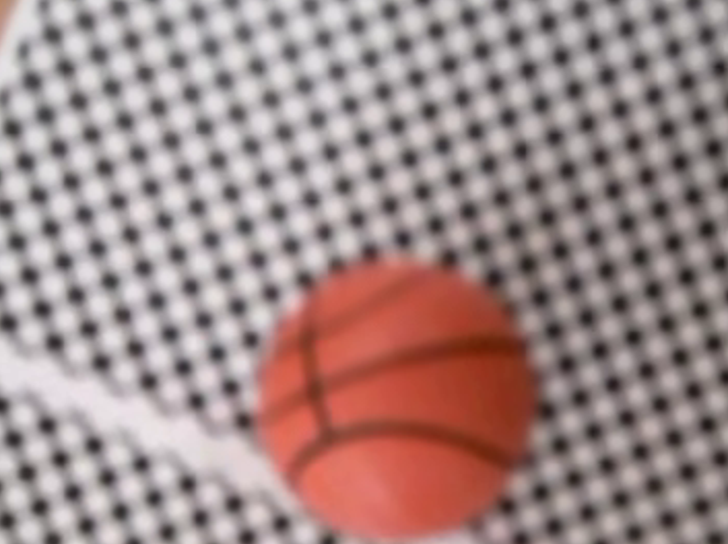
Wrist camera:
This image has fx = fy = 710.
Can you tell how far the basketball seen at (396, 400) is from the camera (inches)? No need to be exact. 5
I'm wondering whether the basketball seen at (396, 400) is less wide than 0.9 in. no
